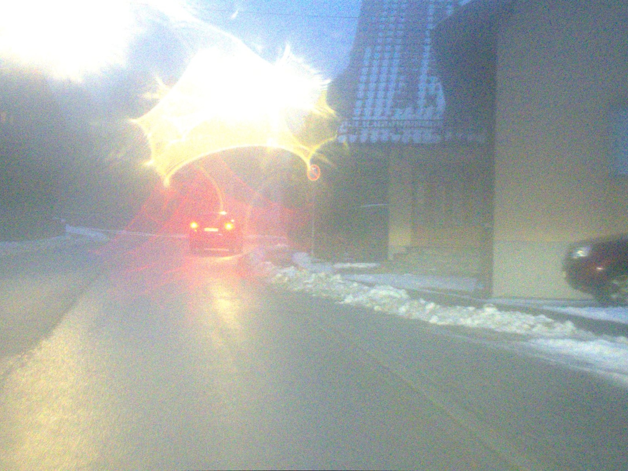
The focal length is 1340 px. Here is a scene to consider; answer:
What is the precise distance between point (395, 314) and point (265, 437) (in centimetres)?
1190

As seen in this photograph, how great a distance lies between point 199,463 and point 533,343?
29.7 ft

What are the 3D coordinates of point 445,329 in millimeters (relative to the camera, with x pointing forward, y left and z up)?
(18864, -1835, -1301)

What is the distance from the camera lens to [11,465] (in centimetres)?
819

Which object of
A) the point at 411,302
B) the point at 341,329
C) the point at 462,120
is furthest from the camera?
the point at 462,120

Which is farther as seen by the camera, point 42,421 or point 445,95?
point 445,95

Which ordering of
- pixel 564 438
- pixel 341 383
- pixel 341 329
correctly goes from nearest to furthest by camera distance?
pixel 564 438
pixel 341 383
pixel 341 329

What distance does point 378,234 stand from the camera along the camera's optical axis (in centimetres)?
3653

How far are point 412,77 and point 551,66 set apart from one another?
921 centimetres

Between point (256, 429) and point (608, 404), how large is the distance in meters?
3.45

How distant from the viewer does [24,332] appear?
1725 centimetres

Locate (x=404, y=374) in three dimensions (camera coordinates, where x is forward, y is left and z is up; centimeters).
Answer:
(1330, -90, -136)

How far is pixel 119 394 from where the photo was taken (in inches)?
450

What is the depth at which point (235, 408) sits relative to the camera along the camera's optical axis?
10682 millimetres

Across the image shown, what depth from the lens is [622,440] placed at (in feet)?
31.1

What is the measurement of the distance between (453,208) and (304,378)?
772 inches

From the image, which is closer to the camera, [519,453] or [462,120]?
[519,453]

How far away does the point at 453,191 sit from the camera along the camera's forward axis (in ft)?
105

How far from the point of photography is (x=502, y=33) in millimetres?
24617

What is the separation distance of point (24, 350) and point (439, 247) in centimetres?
1823

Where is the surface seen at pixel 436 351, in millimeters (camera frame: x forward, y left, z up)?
(15170, -1382, -1295)

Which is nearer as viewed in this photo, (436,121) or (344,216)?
(436,121)

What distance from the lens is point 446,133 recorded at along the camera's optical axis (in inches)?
1188
